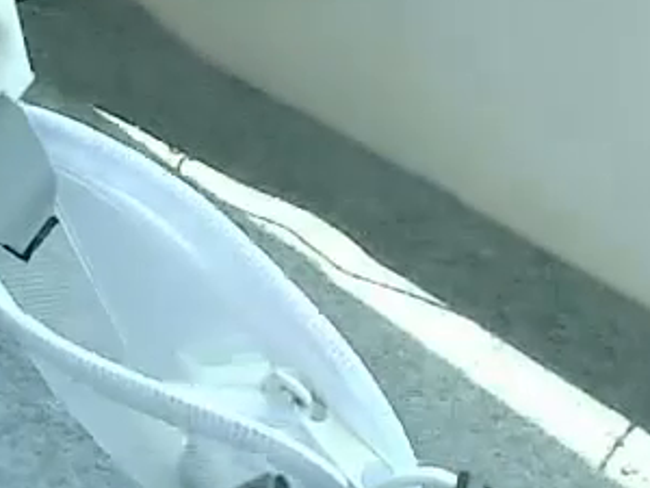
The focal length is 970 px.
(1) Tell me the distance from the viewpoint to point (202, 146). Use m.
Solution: 0.633
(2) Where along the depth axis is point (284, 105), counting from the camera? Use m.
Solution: 0.698
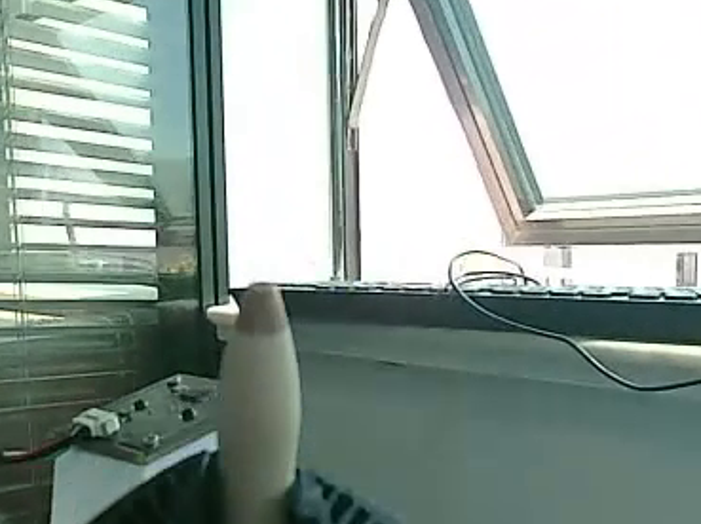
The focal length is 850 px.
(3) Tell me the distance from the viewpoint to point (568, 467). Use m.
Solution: 0.546
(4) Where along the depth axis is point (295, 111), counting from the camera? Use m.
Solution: 0.882
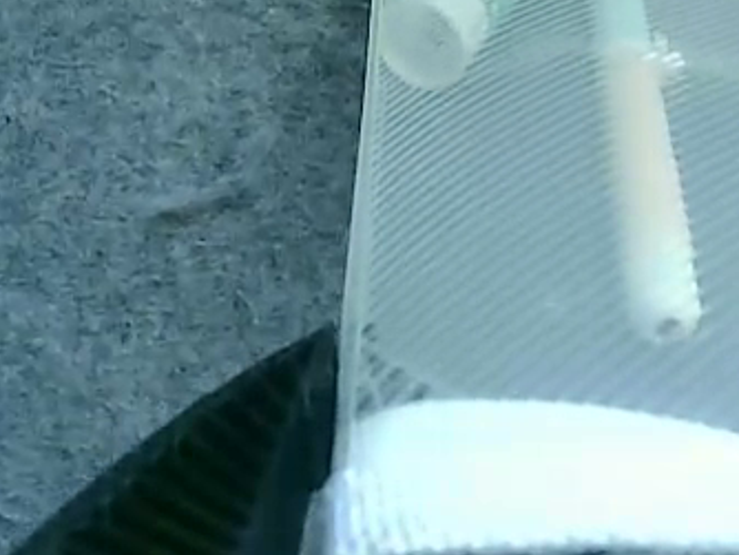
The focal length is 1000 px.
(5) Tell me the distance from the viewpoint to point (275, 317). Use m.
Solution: 0.266
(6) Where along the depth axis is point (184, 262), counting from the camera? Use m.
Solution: 0.266
